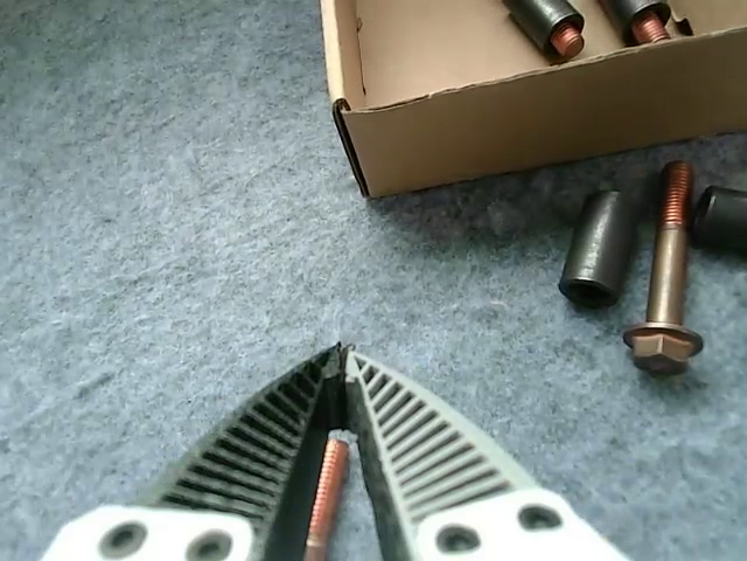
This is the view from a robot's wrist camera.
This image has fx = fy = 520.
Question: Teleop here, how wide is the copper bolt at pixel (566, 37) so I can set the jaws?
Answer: 1.3 centimeters.

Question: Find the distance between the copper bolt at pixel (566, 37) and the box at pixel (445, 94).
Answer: 8.2 centimeters.

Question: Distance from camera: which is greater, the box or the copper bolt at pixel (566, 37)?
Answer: The copper bolt.

